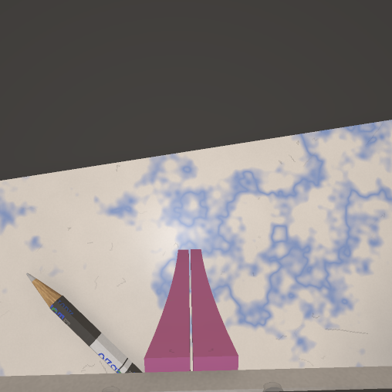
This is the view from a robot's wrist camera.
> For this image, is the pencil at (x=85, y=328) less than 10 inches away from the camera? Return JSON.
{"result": true}
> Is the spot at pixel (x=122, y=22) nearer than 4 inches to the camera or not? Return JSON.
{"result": false}
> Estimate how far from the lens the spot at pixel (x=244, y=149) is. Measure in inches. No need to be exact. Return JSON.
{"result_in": 6}
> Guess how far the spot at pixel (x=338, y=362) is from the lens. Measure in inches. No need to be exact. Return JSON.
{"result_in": 6}
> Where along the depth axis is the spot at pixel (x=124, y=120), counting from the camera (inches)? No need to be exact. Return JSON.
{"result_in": 6}
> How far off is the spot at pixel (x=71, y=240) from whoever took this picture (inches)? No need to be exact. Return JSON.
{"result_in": 6}
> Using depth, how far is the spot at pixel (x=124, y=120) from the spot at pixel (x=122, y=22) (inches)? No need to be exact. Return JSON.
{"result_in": 2}
